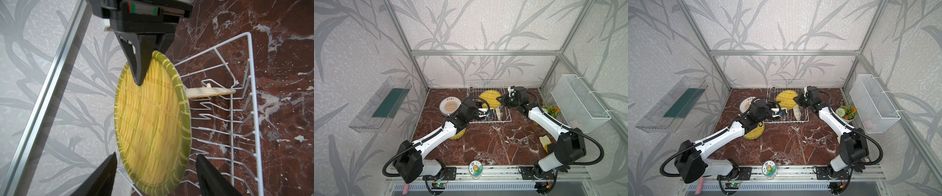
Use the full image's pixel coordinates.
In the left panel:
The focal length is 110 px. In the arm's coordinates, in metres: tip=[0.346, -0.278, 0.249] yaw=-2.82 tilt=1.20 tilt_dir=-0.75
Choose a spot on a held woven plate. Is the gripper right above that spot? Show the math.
Held woven plate: at (149, 122)
Where the gripper would land: (175, 159)
Gap right in the picture ≈ -0.044 m
Gap up in the picture ≈ 0.045 m
Picture right, in the arm's axes = (cos(yaw), sin(yaw)) = (cos(-2.82), sin(-2.82)) = (-0.949, -0.316)
Picture up, in the arm's axes = (-sin(yaw), cos(yaw)) = (0.316, -0.949)
Move = gap right × picture right + gap up × picture up = -0.044 × (-0.949, -0.316) + 0.045 × (0.316, -0.949) = (0.056, -0.029) m
Target = tip + move = (0.346, -0.278) + (0.056, -0.029) = (0.402, -0.307) m
Distance to move = √(0.056² + (-0.029)²) = 0.063 m
Lined up (within 0.02 m)? 0.063 ≥ 0.02, so no
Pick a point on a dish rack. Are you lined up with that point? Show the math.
Dish rack: at (253, 102)
Where the gripper would land: (175, 159)
Gap right in the picture ≈ 0.060 m
Gap up in the picture ≈ 0.066 m
Picture right, in the arm's axes = (cos(yaw), sin(yaw)) = (cos(-2.82), sin(-2.82)) = (-0.949, -0.316)
Picture up, in the arm's axes = (-sin(yaw), cos(yaw)) = (0.316, -0.949)
Move = gap right × picture right + gap up × picture up = 0.060 × (-0.949, -0.316) + 0.066 × (0.316, -0.949) = (-0.036, -0.082) m
Target = tip + move = (0.346, -0.278) + (-0.036, -0.082) = (0.310, -0.360) m
Distance to move = √((-0.036)² + (-0.082)²) = 0.090 m
Lined up (within 0.02 m)? 0.090 ≥ 0.02, so no
